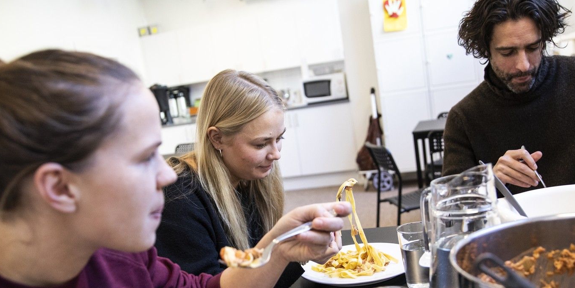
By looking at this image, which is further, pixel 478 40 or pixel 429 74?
pixel 429 74

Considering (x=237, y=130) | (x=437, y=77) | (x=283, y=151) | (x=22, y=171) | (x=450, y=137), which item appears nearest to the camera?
(x=22, y=171)

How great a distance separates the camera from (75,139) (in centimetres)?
77

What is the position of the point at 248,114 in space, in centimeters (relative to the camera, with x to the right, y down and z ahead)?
(-11, -8, 156)

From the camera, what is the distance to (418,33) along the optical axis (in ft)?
17.3

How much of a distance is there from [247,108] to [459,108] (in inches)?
31.7

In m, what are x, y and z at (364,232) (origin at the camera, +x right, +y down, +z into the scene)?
(0.23, 0.26, 1.65)

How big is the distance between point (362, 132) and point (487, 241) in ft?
18.0

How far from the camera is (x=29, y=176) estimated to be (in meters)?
0.78

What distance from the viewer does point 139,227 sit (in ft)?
2.69

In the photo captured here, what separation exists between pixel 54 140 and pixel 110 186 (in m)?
0.10

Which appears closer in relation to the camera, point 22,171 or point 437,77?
point 22,171

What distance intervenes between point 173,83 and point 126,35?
0.84m

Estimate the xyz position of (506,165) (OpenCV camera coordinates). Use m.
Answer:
(0.56, 0.05, 1.39)

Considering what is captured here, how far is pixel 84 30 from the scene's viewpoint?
634cm

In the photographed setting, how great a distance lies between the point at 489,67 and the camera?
1.83 metres

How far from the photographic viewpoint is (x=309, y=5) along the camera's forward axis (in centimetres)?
672

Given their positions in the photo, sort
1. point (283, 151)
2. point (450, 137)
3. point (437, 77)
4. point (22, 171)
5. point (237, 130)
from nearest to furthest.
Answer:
point (22, 171) → point (237, 130) → point (450, 137) → point (437, 77) → point (283, 151)

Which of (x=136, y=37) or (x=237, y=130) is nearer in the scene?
(x=237, y=130)

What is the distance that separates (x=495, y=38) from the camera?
171 cm

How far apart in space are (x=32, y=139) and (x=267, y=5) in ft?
21.3

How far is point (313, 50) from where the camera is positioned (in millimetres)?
6682

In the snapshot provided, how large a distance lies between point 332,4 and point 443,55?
1.89m
